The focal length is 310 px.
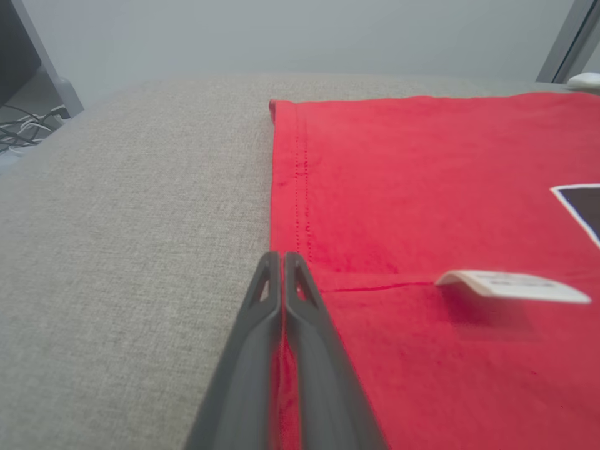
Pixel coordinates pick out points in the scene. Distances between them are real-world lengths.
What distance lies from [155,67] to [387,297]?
0.675 meters

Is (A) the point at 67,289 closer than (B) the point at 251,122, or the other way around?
(A) the point at 67,289

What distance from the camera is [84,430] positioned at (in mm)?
90

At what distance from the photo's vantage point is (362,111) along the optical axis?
21.9 cm

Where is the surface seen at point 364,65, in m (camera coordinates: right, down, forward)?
(0.113, -0.282, 0.558)

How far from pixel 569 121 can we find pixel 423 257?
17.0 cm

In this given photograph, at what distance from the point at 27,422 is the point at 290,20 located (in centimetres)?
59.8

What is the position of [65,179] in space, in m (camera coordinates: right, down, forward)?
(-0.150, -0.029, 0.189)

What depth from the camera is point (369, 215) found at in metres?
0.149

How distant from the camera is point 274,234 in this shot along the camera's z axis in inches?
5.41

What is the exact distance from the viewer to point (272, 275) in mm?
90

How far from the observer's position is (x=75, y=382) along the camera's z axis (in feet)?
0.327

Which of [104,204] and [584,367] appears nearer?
[584,367]

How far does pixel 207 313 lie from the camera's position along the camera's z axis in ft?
0.379

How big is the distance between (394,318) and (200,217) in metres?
0.100

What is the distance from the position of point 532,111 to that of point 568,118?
2.3 cm

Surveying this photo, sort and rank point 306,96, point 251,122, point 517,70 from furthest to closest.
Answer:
point 517,70
point 306,96
point 251,122

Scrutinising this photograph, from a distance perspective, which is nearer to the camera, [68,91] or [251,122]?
[251,122]

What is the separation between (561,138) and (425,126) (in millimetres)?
82

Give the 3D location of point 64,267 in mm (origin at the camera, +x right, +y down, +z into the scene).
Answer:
(-110, 20, 136)

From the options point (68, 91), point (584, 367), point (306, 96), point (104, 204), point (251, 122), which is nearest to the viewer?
point (584, 367)

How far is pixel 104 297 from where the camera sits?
12.3cm

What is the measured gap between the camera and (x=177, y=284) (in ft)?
0.410
